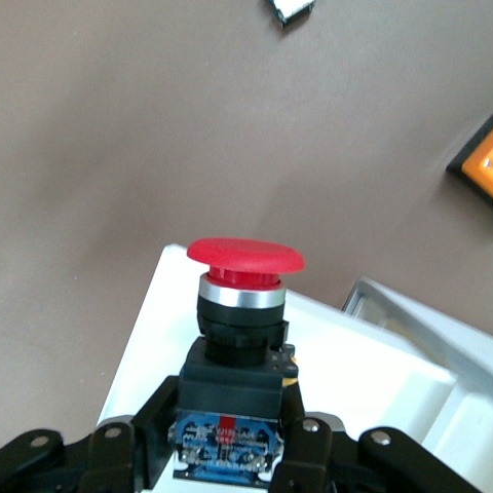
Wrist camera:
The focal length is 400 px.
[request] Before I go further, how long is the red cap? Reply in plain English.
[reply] I make the red cap about 1.4 in.
